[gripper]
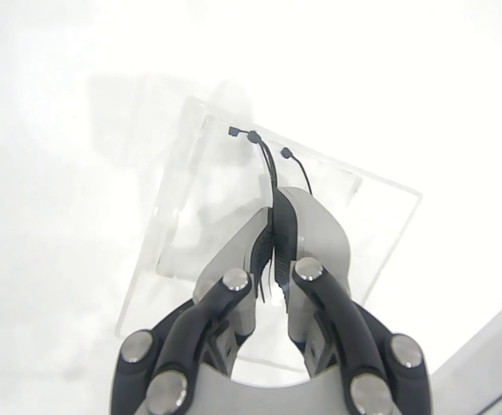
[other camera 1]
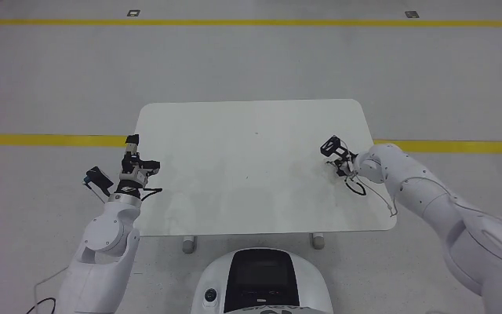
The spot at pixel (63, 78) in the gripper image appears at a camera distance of 12 cm.
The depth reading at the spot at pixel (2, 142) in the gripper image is 12 cm.
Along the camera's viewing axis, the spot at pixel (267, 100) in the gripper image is 12 cm out.
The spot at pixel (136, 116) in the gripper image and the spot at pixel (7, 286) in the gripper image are 11 cm apart.
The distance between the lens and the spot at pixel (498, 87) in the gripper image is 13 cm.
